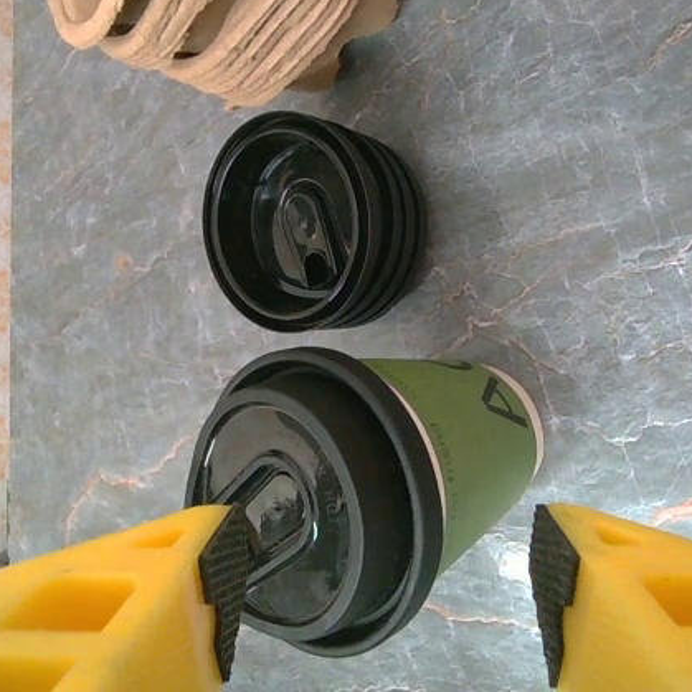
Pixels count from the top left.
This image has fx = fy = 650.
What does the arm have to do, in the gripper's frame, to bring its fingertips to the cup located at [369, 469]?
In the gripper frame, the offset from the fingertips to the cup located at [369, 469] is 0.4 cm left, 4.1 cm down and 6.0 cm forward.
